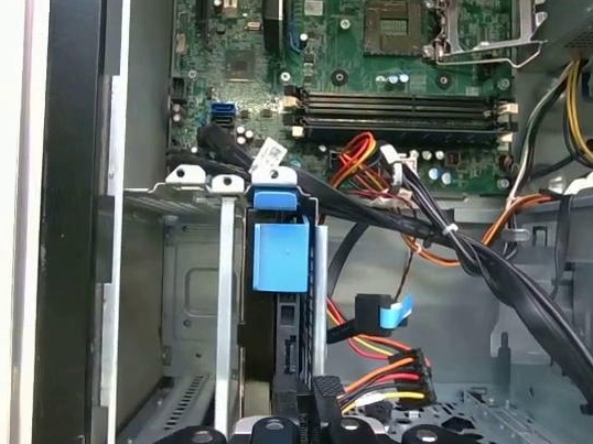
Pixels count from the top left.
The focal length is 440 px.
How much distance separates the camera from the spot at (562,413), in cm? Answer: Approx. 26.2 cm.
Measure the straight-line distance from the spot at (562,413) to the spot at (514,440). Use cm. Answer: Approx. 3.7 cm.
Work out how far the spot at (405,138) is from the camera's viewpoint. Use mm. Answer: Approx. 298 mm.
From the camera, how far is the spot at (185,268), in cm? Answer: Approx. 31.9 cm.
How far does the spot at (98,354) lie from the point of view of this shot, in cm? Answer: Approx. 15.2 cm.
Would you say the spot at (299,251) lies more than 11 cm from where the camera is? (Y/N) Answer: Y.
